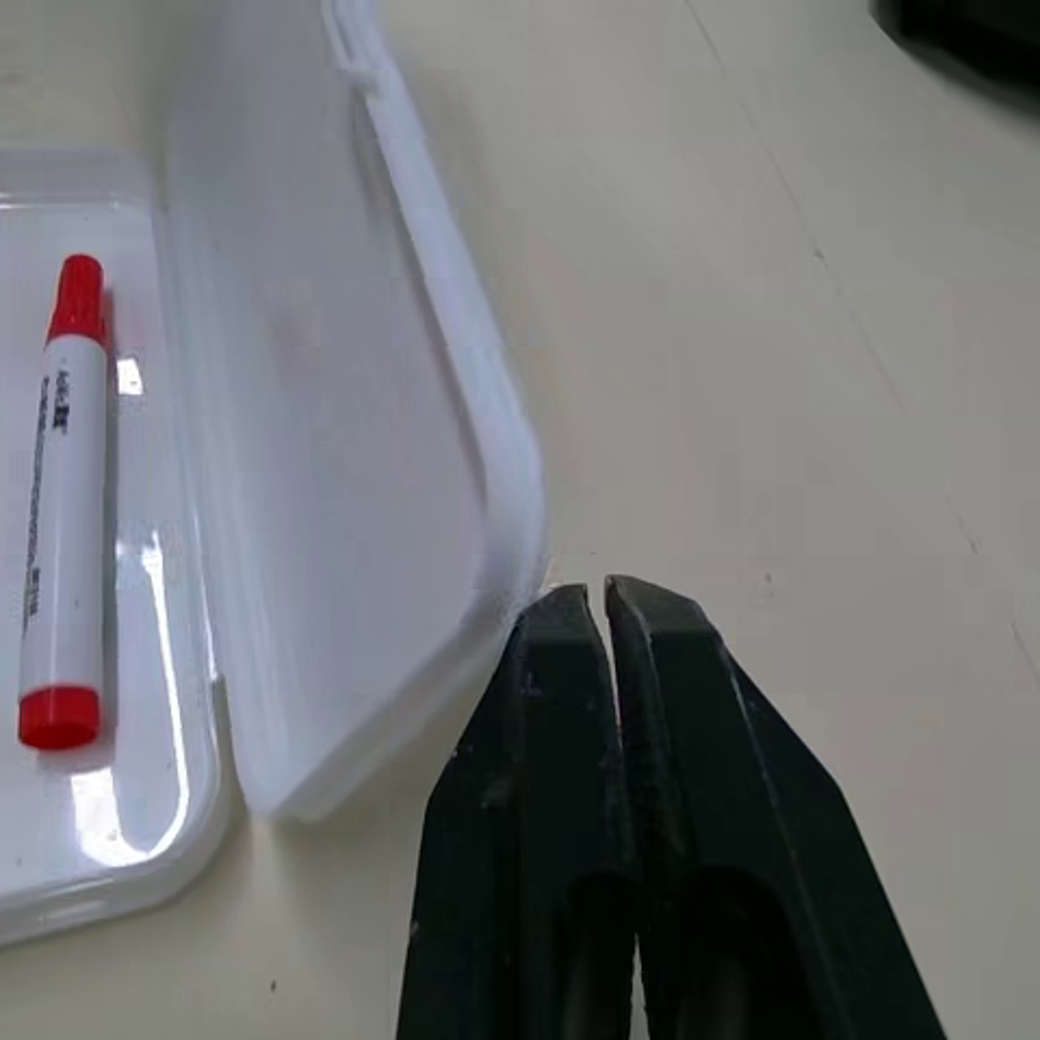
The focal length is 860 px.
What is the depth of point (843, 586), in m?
0.223
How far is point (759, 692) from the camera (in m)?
0.073
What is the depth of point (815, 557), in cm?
22.6
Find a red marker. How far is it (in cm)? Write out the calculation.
Pixel: (63, 590)
Opposite edges: (31, 502), (102, 505)
Span in pixels = √((102 − 31)² + (505 − 502)²) = 71 px
Physical span ≈ 1.3 cm
Distance = focal length × physical span ÷ span in pixels = 860 × 1.3 ÷ 71 = 15.7 cm
